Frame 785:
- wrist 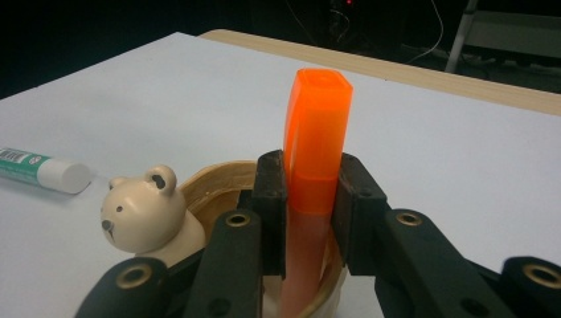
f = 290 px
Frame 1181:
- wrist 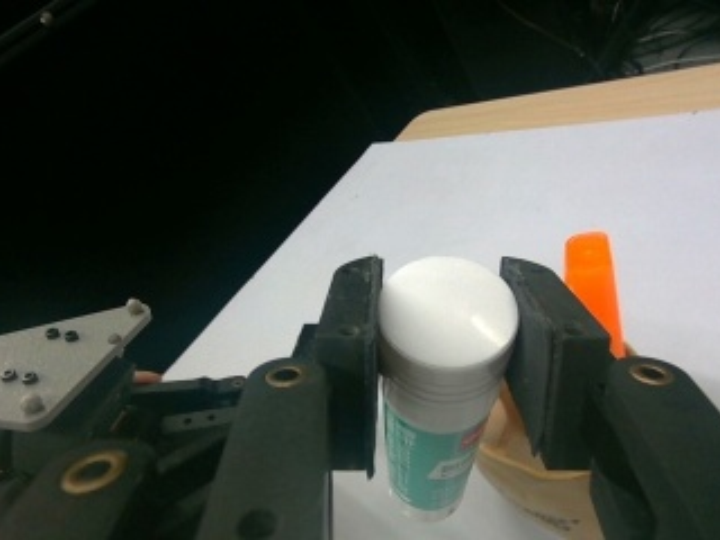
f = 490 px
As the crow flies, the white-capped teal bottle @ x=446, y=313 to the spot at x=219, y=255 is 49.6in.
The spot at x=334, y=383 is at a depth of 3.0in.
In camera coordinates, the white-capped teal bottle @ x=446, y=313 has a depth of 3.6in.
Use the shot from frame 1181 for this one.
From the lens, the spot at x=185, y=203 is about 48.7in away.
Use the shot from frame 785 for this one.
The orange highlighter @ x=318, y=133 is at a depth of 2.7in.
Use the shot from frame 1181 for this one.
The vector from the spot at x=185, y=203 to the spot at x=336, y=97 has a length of 23.1in.
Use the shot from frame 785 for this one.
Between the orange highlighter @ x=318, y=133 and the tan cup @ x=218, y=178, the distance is 3.0in.
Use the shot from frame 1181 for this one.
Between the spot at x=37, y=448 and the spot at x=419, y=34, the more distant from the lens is the spot at x=419, y=34.
